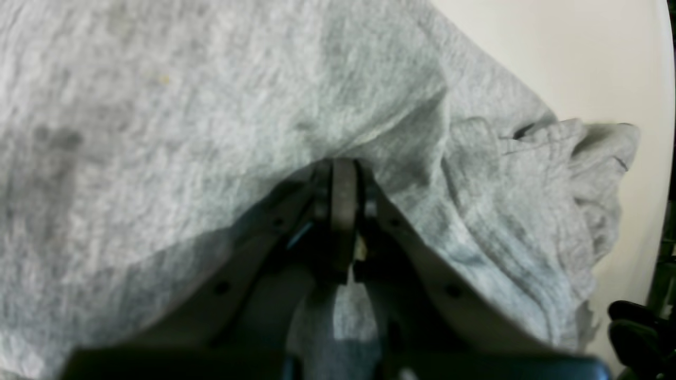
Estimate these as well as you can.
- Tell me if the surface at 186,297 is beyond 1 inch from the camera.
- Yes
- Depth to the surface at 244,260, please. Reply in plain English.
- Estimated at 2.8 inches.
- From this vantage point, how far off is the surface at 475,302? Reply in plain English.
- It's roughly 2.4 inches from the lens.
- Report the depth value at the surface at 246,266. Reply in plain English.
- Estimated at 2.7 inches.
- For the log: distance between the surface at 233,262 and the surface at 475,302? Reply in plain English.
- Roughly 2.2 inches in a straight line.
